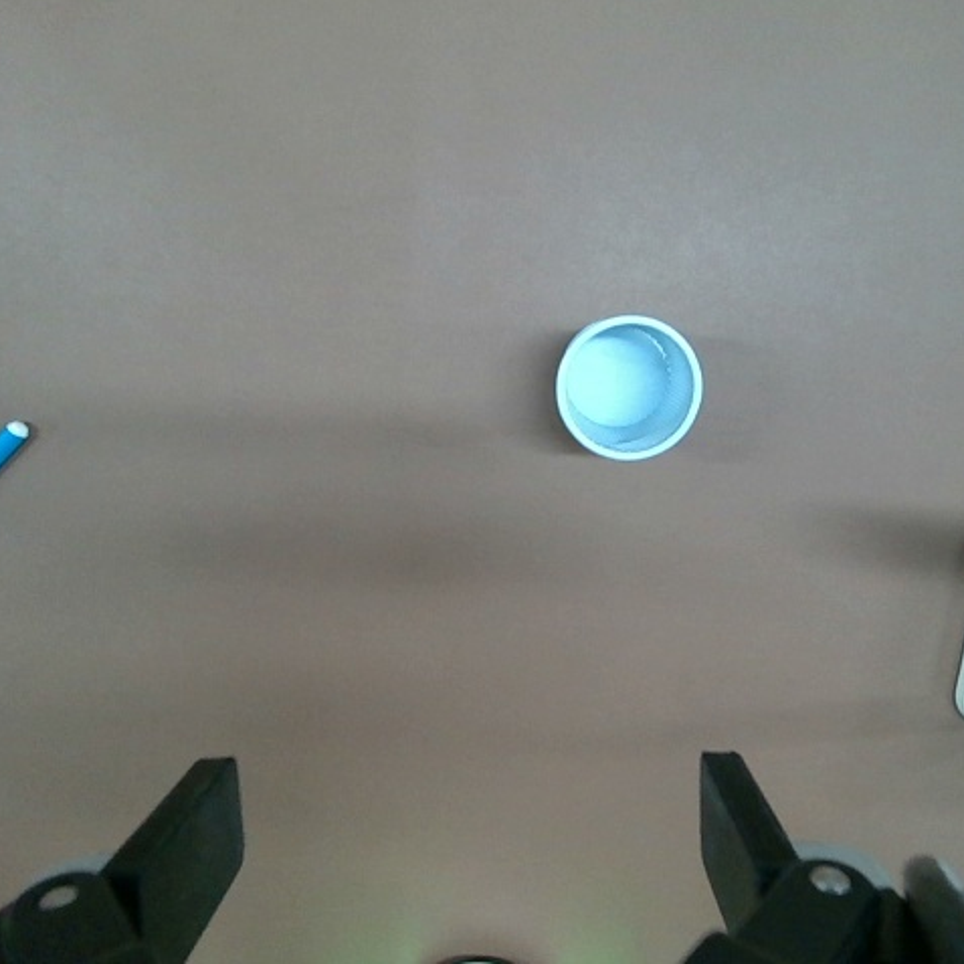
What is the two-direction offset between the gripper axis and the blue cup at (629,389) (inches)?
3.7 in right, then 3.1 in up
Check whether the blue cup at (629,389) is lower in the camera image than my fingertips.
no
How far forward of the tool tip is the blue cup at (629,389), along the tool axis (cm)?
42.5 cm
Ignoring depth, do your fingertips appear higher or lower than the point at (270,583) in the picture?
lower
